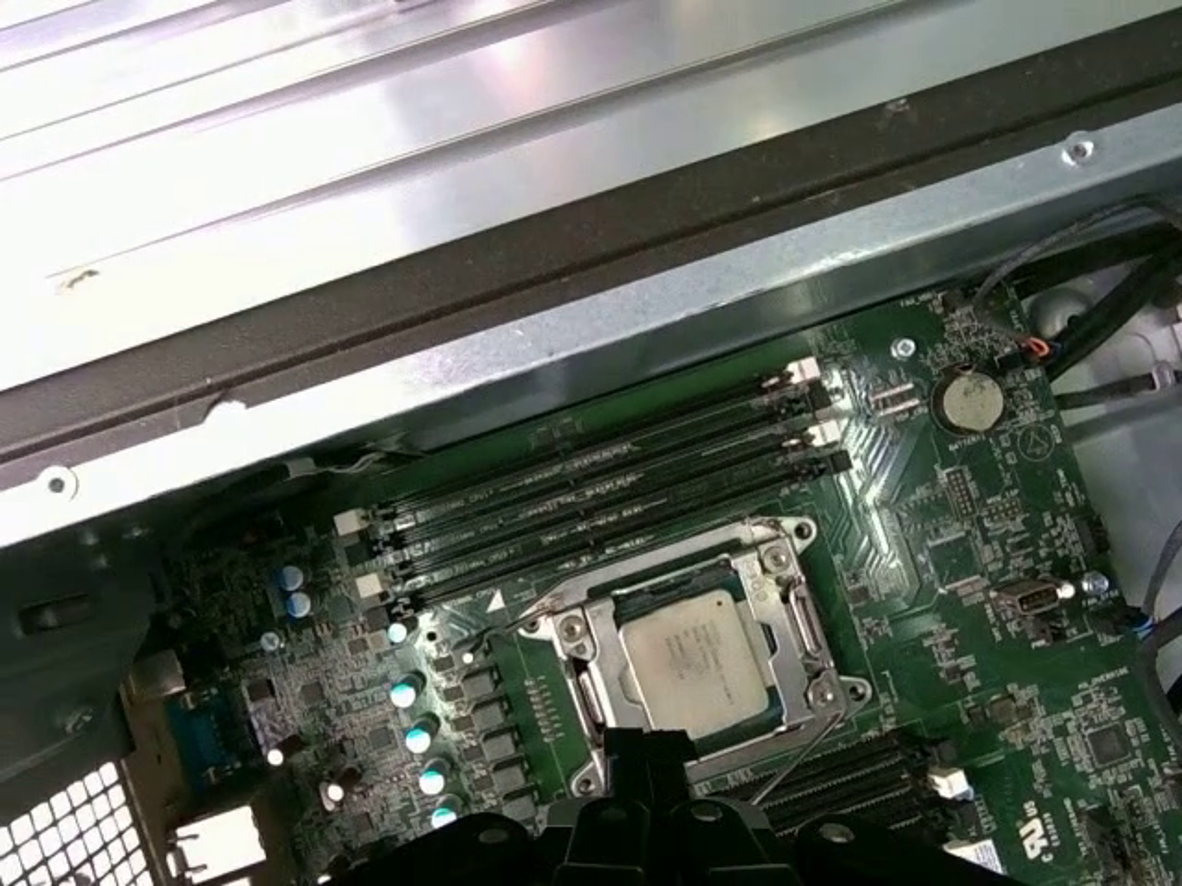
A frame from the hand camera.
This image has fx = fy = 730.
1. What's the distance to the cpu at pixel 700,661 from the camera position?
231 mm.
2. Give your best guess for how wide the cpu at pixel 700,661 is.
39 mm.
